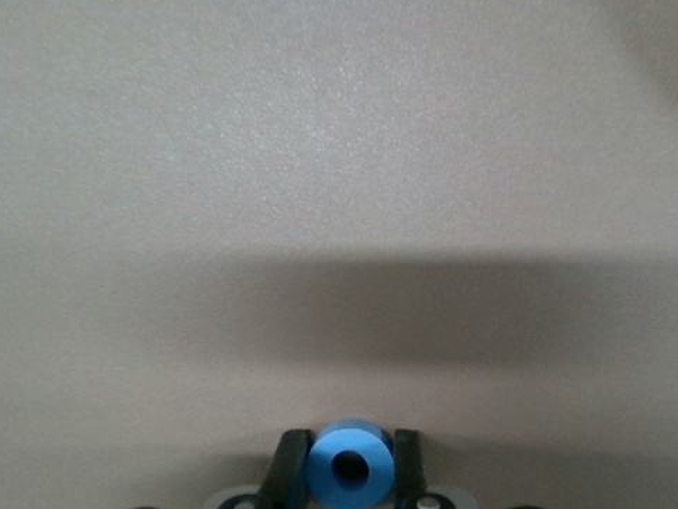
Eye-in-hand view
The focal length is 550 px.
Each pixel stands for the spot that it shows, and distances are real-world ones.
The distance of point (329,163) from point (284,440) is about 7.8 centimeters.
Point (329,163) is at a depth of 15.1 centimeters.
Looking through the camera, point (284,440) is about 15.4 centimeters away.
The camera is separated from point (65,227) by 15.9 centimeters.
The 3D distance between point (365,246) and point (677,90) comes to 9.5 centimeters.
